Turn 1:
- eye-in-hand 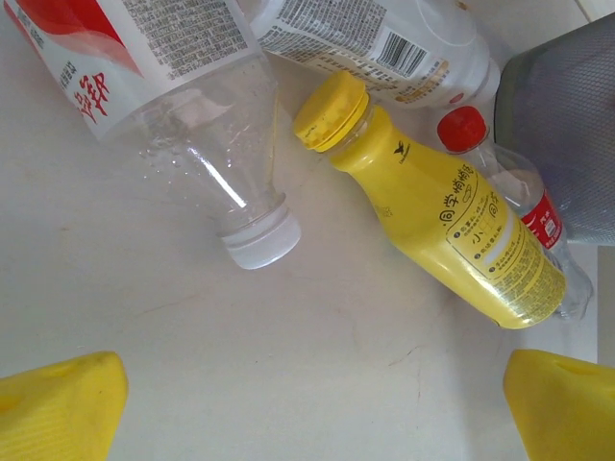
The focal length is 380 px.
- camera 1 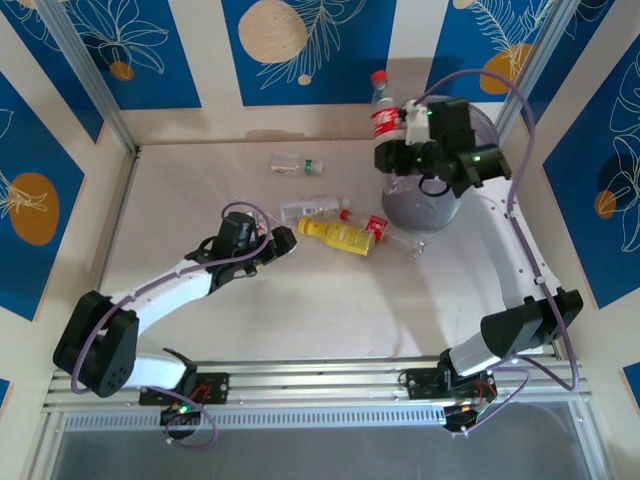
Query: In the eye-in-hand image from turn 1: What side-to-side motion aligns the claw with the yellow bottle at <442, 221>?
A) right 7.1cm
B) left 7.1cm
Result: A
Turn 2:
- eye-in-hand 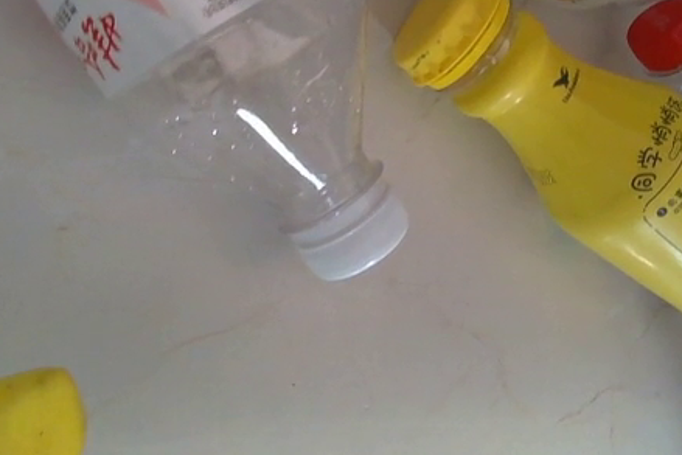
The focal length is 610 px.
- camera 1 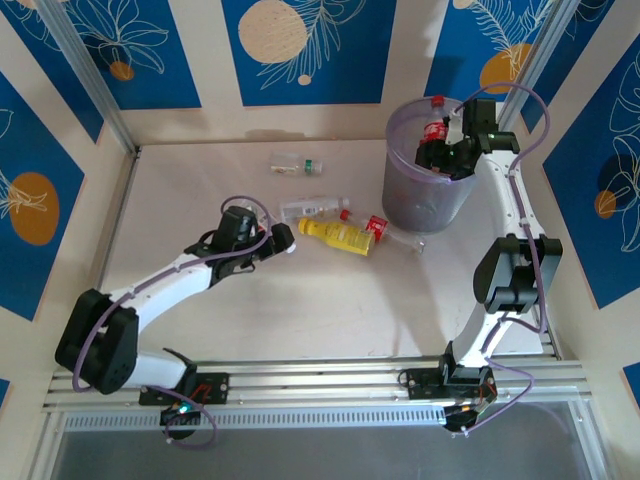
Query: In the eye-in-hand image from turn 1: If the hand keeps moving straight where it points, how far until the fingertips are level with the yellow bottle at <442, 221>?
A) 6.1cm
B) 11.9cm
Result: B
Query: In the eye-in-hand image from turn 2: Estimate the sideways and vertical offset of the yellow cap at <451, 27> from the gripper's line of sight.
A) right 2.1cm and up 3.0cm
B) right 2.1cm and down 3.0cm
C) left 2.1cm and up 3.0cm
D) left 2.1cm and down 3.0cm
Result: A
